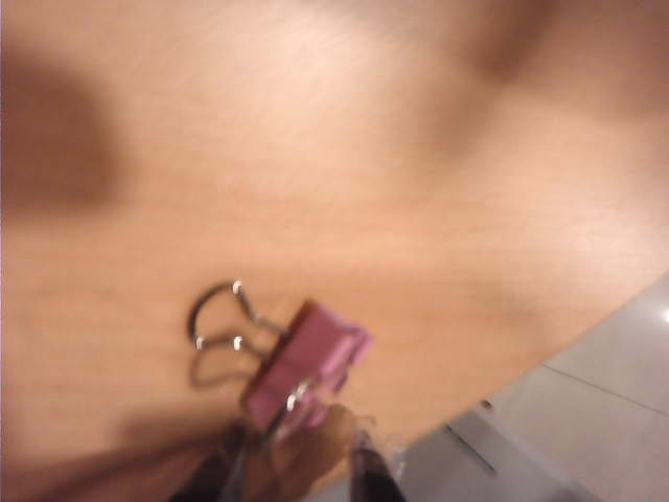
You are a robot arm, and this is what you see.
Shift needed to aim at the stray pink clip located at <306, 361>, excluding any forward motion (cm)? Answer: Right by 0 cm; up by 1 cm.
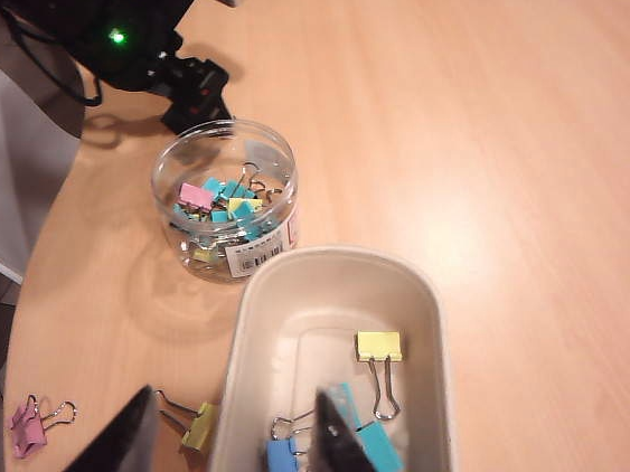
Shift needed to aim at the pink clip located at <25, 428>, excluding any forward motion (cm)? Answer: Left by 14 cm; down by 19 cm.
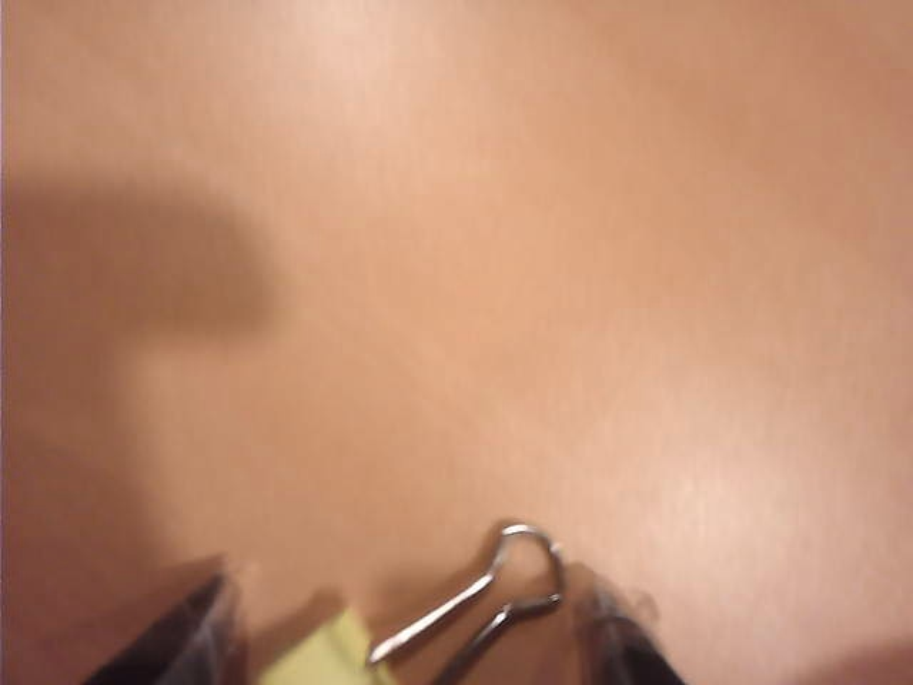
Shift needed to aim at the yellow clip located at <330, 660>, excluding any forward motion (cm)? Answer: Left by 1 cm; down by 1 cm.
